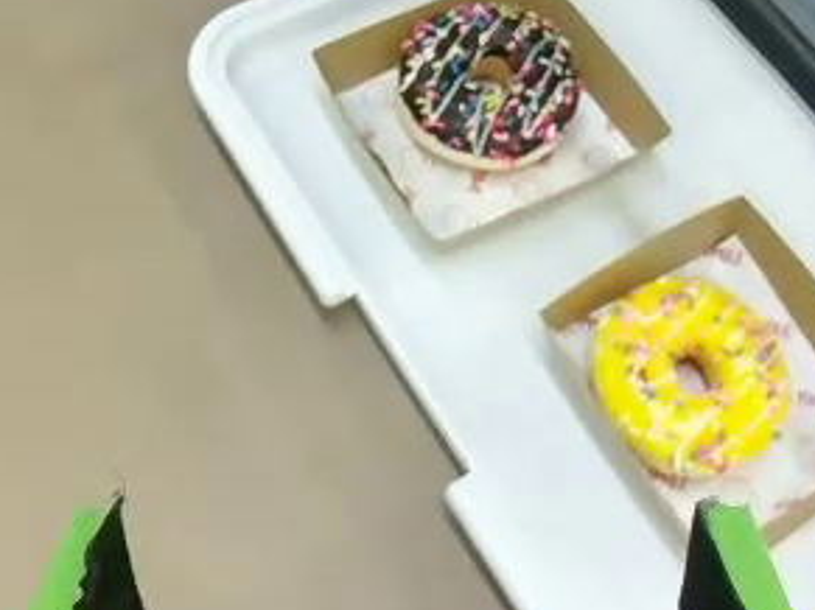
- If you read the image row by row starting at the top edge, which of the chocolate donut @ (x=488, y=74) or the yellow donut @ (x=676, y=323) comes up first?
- the chocolate donut
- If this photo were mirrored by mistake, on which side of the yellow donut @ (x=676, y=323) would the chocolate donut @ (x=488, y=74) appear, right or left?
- right
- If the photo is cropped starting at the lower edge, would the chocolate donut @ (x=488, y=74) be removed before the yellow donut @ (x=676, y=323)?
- no
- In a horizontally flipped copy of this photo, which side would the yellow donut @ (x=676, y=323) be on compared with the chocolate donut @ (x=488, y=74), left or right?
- left
